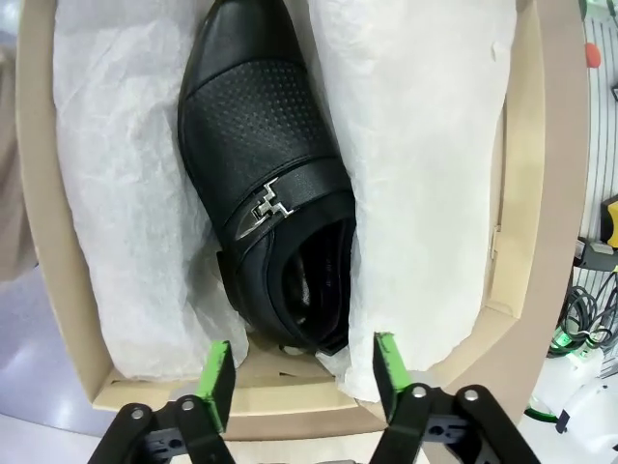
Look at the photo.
Determine whether the spot at pixel (99, 406) or the spot at pixel (74, 14) is closer to the camera.

the spot at pixel (74, 14)

What depth would a depth sensor at the camera report for the spot at pixel (51, 372) in mm?

1398mm

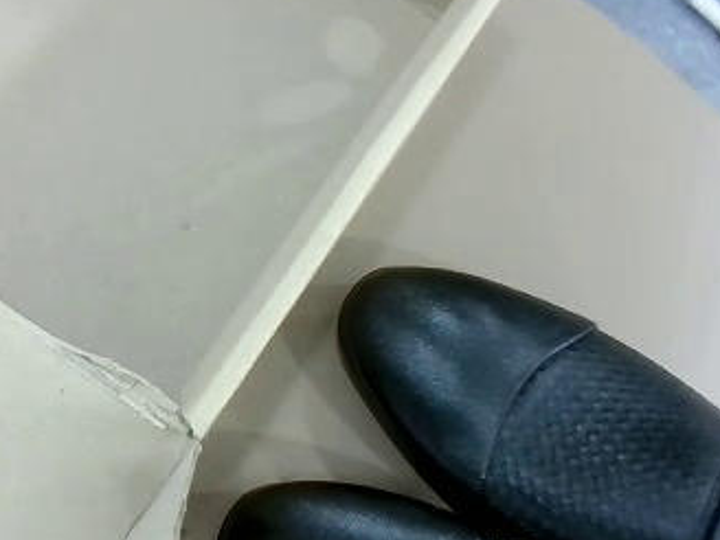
Determine whether the spot at pixel (165, 411) or the spot at pixel (646, 310) is closer to the camera.

the spot at pixel (165, 411)

What depth would a depth sensor at the camera report for the spot at pixel (354, 453) in mm?

281mm

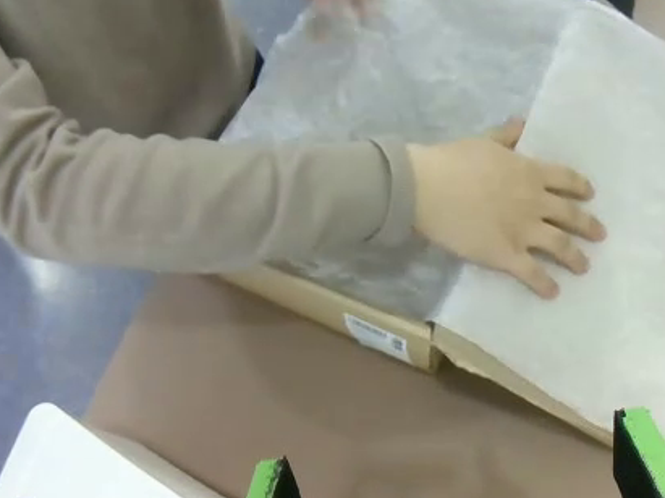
Determine whether the spot at pixel (563, 269) or the spot at pixel (340, 405) is closer to the camera.

the spot at pixel (563, 269)

What depth would a depth sensor at the camera report for the spot at pixel (41, 101) in mm?

394mm

